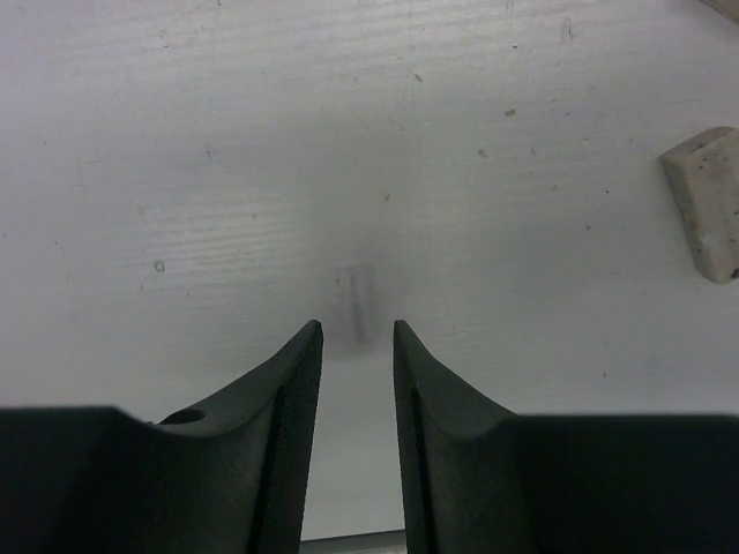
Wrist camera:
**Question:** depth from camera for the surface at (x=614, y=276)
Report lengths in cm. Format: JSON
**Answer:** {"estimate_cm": 17.3}

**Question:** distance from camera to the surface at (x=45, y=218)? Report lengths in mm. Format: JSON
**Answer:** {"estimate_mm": 154}

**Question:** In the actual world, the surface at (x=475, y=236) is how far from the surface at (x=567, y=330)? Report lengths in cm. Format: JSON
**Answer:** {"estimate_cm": 5.7}

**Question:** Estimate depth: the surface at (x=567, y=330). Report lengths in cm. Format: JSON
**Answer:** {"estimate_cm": 18.1}

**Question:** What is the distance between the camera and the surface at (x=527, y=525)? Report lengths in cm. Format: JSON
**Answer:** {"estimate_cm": 3.3}

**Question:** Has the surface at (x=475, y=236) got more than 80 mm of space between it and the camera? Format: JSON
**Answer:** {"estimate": true}

